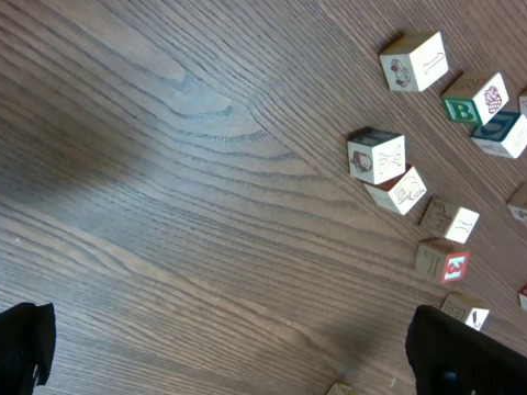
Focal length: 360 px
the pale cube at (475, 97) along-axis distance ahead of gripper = 0.219 metres
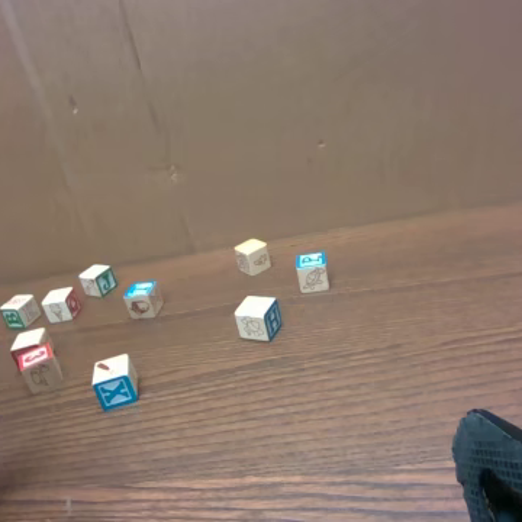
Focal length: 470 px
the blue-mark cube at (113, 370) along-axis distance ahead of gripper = 0.250 metres
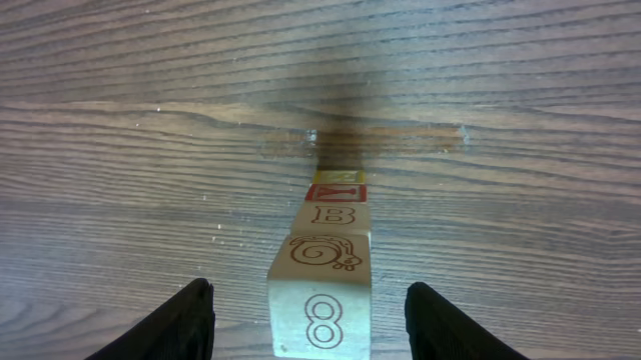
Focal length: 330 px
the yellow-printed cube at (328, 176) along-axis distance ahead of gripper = 0.105 metres
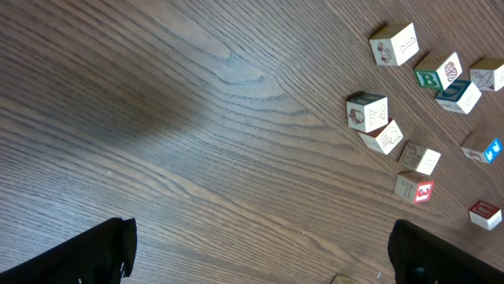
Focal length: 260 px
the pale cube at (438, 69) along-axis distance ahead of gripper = 0.218 metres
